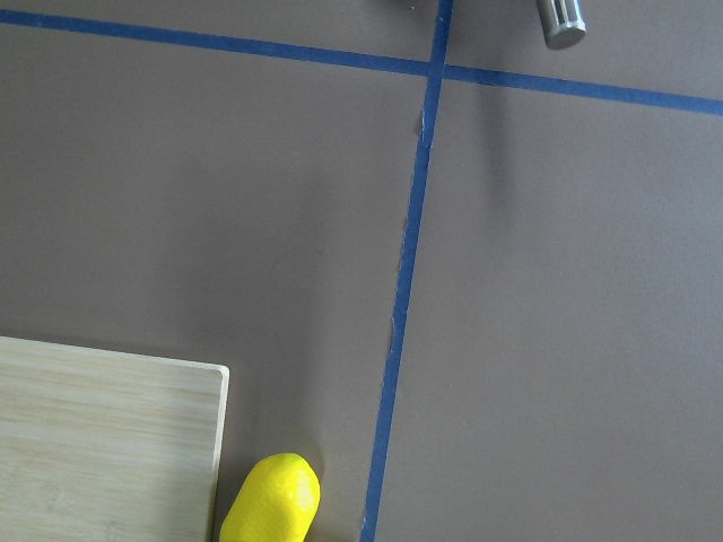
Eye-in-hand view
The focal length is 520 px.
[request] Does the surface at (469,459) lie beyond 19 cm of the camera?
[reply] yes
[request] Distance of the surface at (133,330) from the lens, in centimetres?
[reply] In camera coordinates, the surface at (133,330) has a depth of 38.0 cm.
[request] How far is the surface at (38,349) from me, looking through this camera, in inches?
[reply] In camera coordinates, the surface at (38,349) has a depth of 14.5 in.
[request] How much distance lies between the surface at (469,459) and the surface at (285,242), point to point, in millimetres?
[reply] The distance separating the surface at (469,459) and the surface at (285,242) is roughly 203 mm.
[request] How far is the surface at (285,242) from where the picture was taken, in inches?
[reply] Measured from the camera, the surface at (285,242) is 14.8 in away.
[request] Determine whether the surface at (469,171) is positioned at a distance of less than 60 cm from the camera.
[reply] yes
